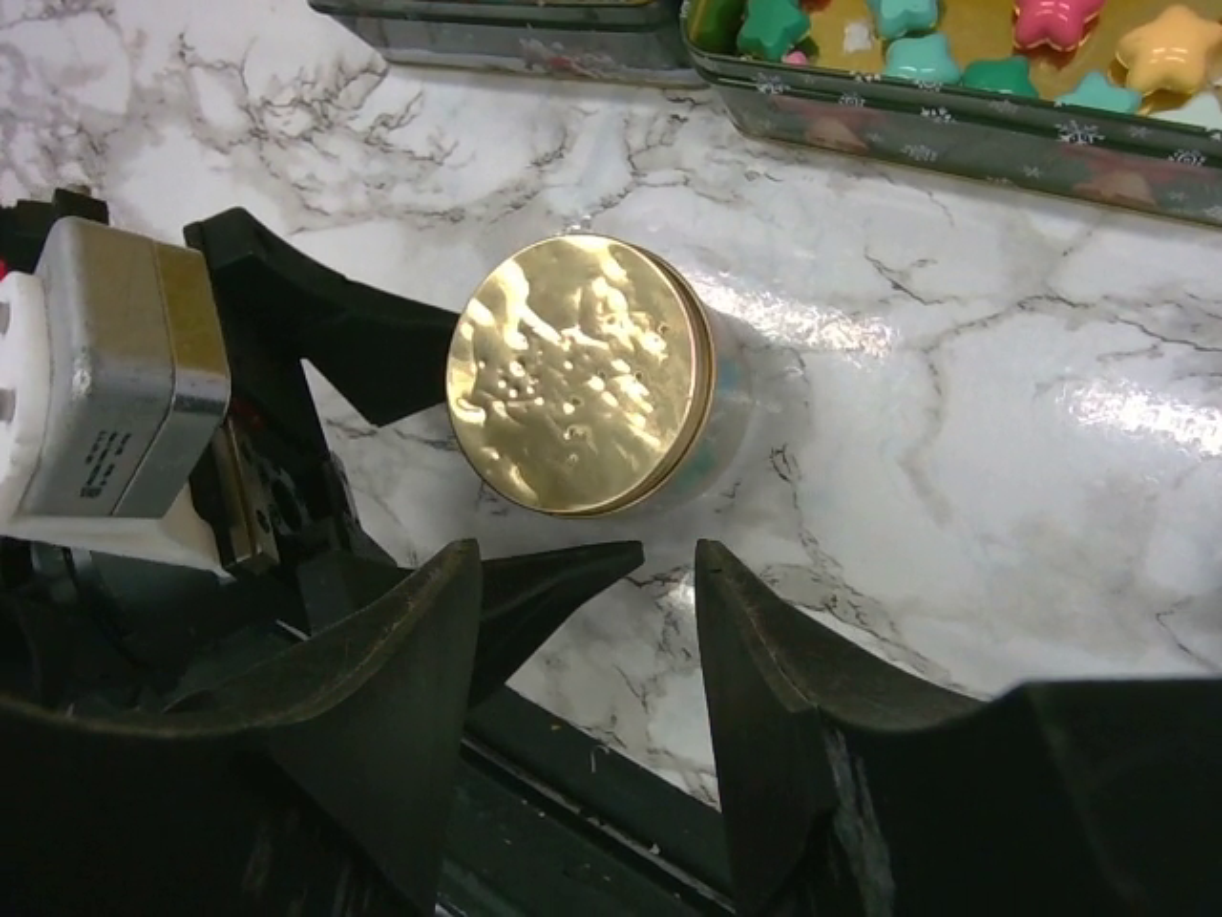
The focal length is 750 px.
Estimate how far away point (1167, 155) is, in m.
0.177
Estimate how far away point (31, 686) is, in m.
0.188
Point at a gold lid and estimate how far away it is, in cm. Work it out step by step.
Location: (579, 367)
Endpoints: (579, 235), (579, 514)
Apparent size = 514 - 235 = 279 px
Actual size ≈ 7.9 cm
Distance = focal length · actual size / apparent size = 750 · 7.9 / 279 = 21.2 cm
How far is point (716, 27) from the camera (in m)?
0.240
